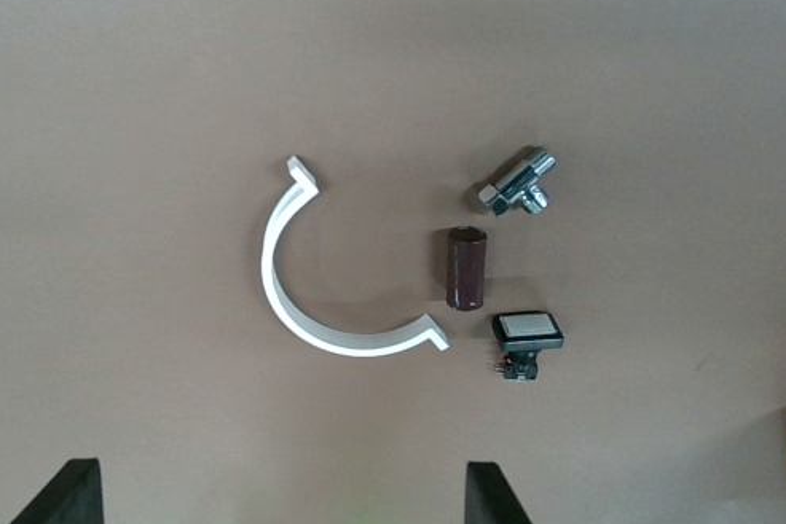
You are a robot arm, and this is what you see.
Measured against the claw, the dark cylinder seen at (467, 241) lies right.
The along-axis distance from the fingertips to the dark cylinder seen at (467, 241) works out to 30.5 centimeters.
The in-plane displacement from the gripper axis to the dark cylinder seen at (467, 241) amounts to 11.9 centimeters to the right and 5.2 centimeters up.
